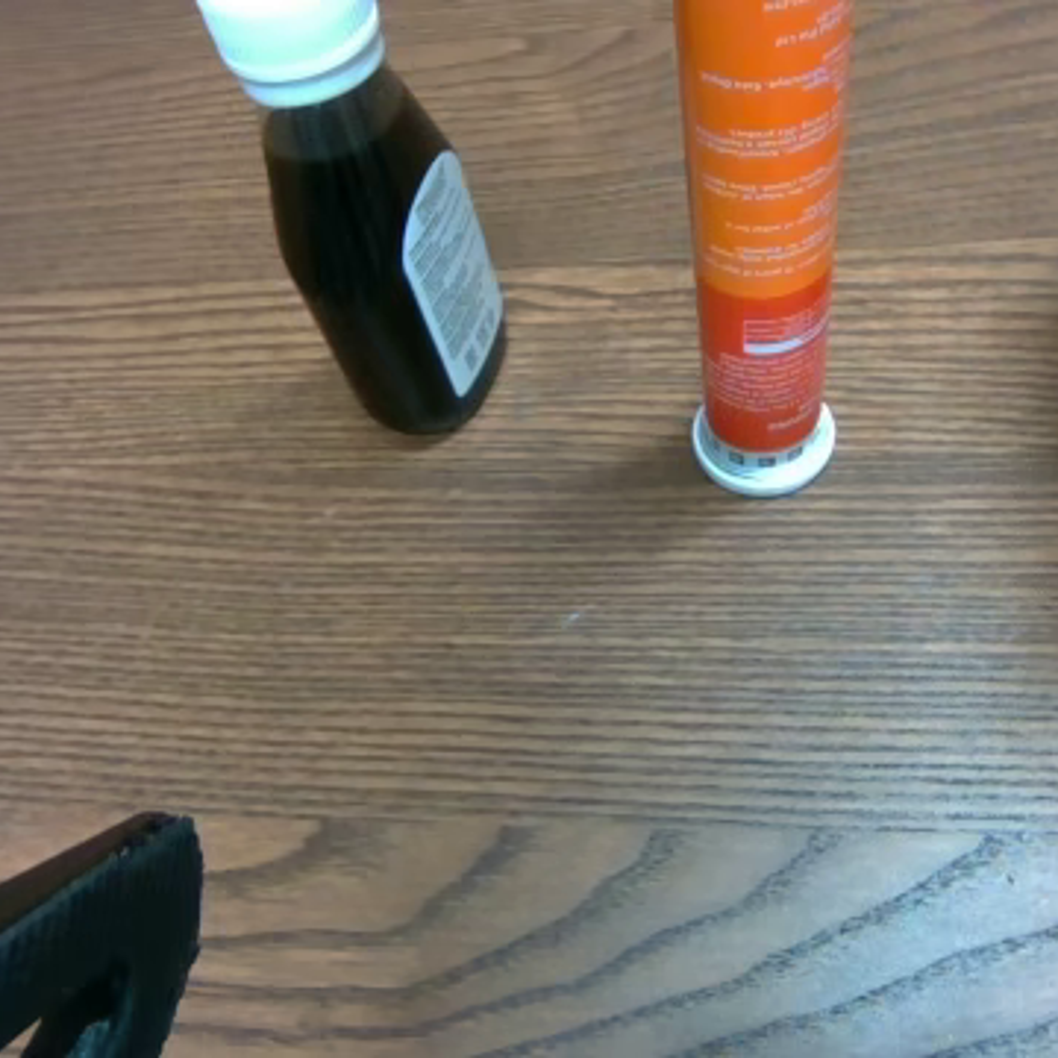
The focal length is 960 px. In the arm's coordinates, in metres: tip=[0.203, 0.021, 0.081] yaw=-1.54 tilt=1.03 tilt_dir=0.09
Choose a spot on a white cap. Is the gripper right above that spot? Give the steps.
White cap: pixel (301, 45)
Where the gripper would land: (692, 994)
Error right in the image: about -0.063 m
Error up in the image: about 0.140 m
Image right, in the arm's axes = (cos(yaw), sin(yaw)) = (cos(-1.54), sin(-1.54)) = (0.031, -1.000)
Image up, in the arm's axes = (-sin(yaw), cos(yaw)) = (1.000, 0.031)
Move = error right * image right + error up * image up = -0.063 * (0.031, -1.000) + 0.140 * (1.000, 0.031) = (0.138, 0.067) m
Target = tip + move = (0.203, 0.021) + (0.138, 0.067) = (0.341, 0.088) m
Distance to move = sqrt(0.138^2 + 0.067^2) = 0.153 m
Lined up (within 0.02 m)? 0.153 >= 0.02, so no
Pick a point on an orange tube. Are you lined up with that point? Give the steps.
Orange tube: pixel (762, 48)
Where the gripper would land: (692, 994)
Error right in the image: about 0.017 m
Error up in the image: about 0.110 m
Image right, in the arm's axes = (cos(yaw), sin(yaw)) = (cos(-1.54), sin(-1.54)) = (0.031, -1.000)
Image up, in the arm's axes = (-sin(yaw), cos(yaw)) = (1.000, 0.031)
Move = error right * image right + error up * image up = 0.017 * (0.031, -1.000) + 0.110 * (1.000, 0.031) = (0.111, -0.014) m
Target = tip + move = (0.203, 0.021) + (0.111, -0.014) = (0.314, 0.007) m
Distance to move = sqrt(0.111^2 + (-0.014)^2) = 0.112 m
Lined up (within 0.02 m)? 0.112 >= 0.02, so no
